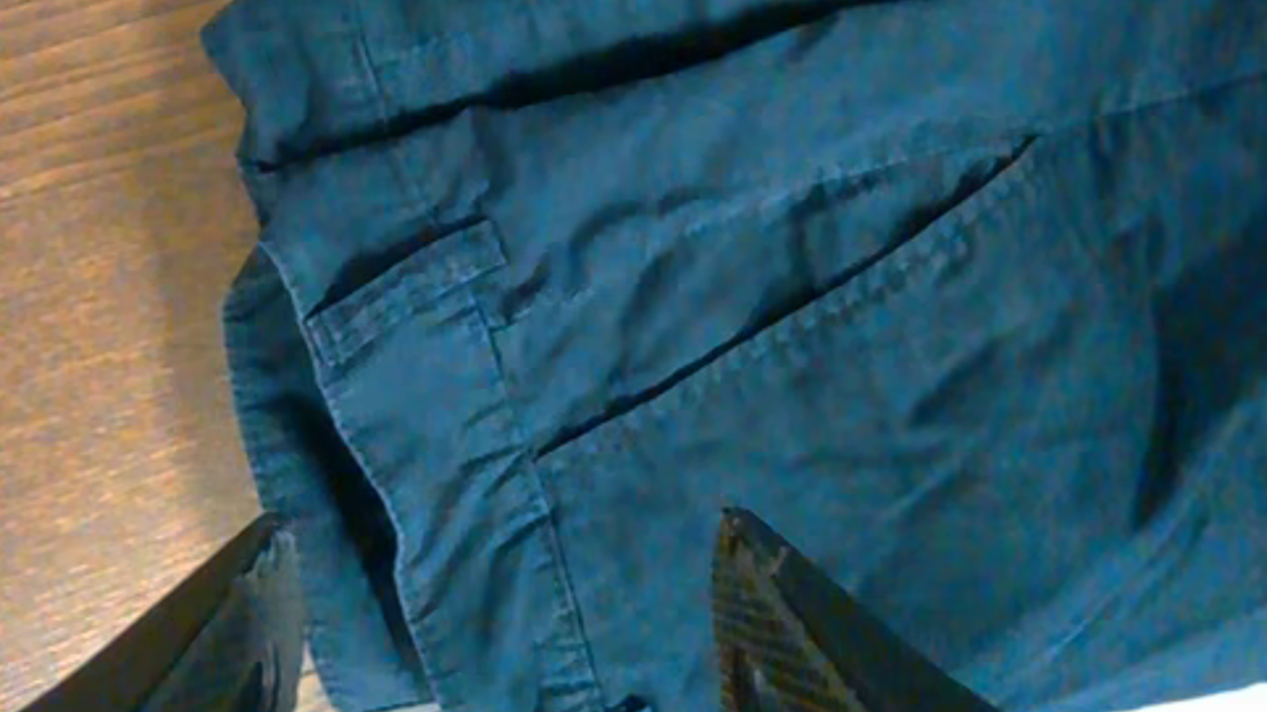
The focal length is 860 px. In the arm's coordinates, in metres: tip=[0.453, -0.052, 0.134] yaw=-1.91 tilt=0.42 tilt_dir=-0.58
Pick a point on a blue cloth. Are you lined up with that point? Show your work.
Blue cloth: pixel (800, 164)
Going straight down, the gripper lands at: (460, 367)
Error right in the picture: about 0.089 m
Error up in the picture: about 0.051 m
Picture right, in the arm's axes = (cos(yaw), sin(yaw)) = (cos(-1.91), sin(-1.91)) = (-0.333, -0.943)
Picture up, in the arm's axes = (-sin(yaw), cos(yaw)) = (0.943, -0.333)
Move = error right * picture right + error up * picture up = 0.089 * (-0.333, -0.943) + 0.051 * (0.943, -0.333) = (0.018, -0.101) m
Target = tip + move = (0.453, -0.052) + (0.018, -0.101) = (0.471, -0.153) m
Distance to move = sqrt(0.018^2 + (-0.101)^2) = 0.103 m
Lined up (within 0.02 m)? 0.103 >= 0.02, so no
